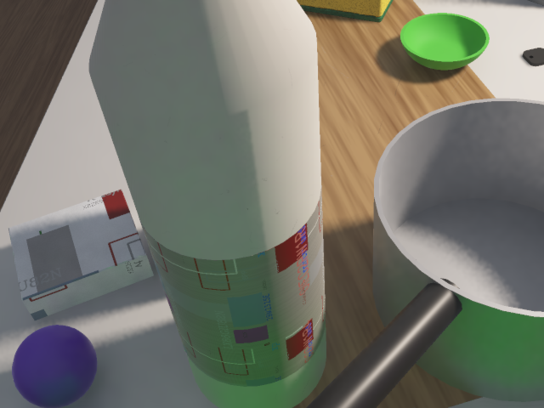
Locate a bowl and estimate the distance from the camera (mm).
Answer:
(444, 40), 631 mm

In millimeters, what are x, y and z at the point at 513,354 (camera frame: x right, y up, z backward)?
(129, -80, -343)

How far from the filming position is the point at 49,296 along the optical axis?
0.44m

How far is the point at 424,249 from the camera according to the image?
0.46m

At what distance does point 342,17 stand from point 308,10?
38mm

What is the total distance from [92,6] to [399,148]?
196.8cm

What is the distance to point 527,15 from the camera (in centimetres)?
65.8

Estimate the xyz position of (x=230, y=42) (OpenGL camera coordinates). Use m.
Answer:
(-0.014, 0.053, -0.212)

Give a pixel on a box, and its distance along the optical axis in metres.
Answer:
(77, 254), 0.454 metres

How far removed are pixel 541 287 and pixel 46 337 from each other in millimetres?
318

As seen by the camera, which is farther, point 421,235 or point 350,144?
point 350,144

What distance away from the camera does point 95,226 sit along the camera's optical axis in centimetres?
47.1

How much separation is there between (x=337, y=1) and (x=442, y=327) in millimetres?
445

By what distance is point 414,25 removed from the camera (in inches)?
24.64

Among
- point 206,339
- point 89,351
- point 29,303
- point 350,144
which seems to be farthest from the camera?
point 350,144

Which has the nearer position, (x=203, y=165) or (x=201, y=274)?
(x=203, y=165)

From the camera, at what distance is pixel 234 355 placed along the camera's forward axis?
33.5 centimetres

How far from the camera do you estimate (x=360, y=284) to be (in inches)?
17.66

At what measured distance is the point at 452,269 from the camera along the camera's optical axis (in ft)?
1.46
